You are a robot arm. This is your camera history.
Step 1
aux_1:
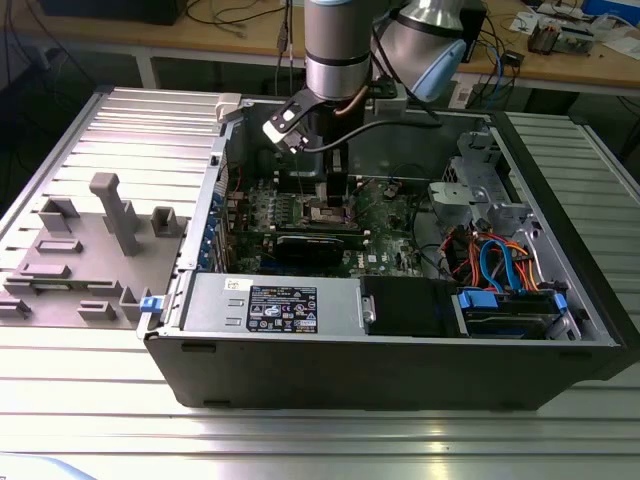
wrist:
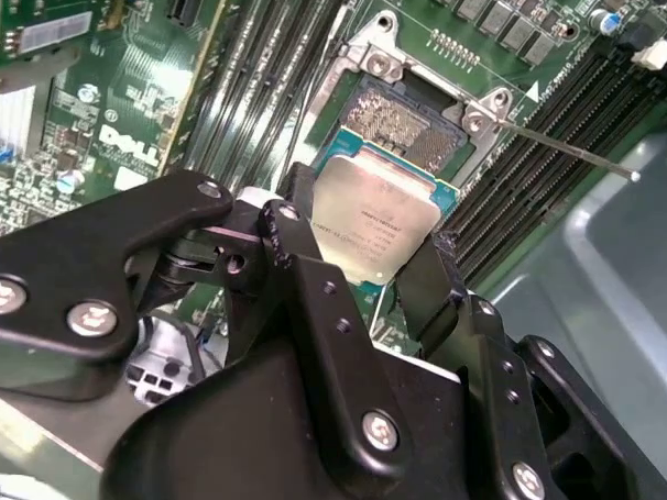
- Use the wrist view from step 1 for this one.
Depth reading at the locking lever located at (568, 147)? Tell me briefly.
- I'd say 13.5 cm.
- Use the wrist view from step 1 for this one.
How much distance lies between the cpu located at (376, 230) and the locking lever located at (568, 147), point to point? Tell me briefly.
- I get 6.6 cm.
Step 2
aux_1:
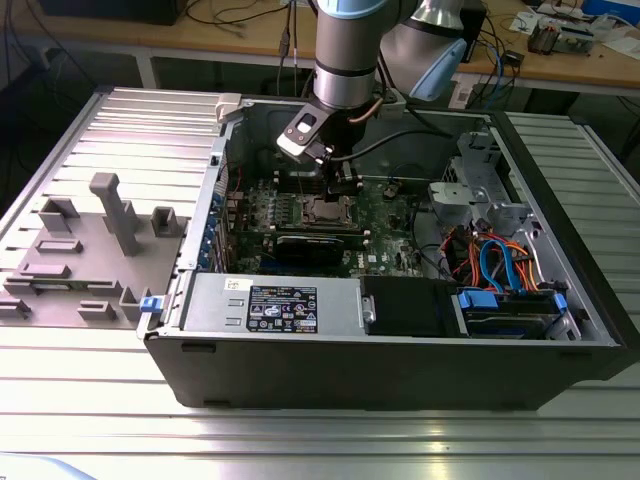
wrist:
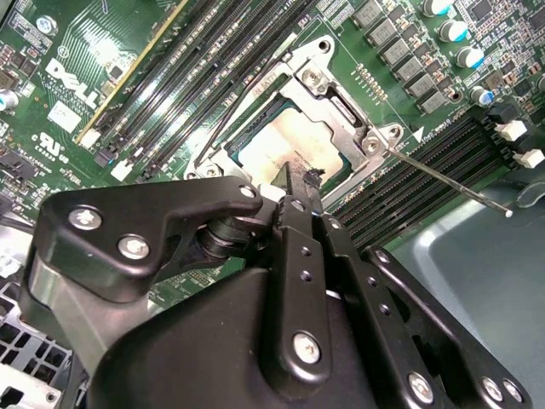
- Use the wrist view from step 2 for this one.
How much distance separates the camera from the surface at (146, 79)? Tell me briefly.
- Roughly 15.7 cm from the viewpoint.
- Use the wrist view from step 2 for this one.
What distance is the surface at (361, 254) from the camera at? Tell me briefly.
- It's roughly 12.0 cm from the lens.
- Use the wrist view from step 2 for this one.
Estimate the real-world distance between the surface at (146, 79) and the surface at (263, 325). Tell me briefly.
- About 13.3 cm apart.
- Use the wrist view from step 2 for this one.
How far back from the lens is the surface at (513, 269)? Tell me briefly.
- Its depth is about 15.4 cm.
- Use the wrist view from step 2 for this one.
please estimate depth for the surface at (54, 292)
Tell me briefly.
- Approximately 6.8 cm.
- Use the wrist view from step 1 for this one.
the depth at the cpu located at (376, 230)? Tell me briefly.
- Approximately 14.8 cm.
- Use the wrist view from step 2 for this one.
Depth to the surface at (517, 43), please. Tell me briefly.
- Depth: 15.1 cm.
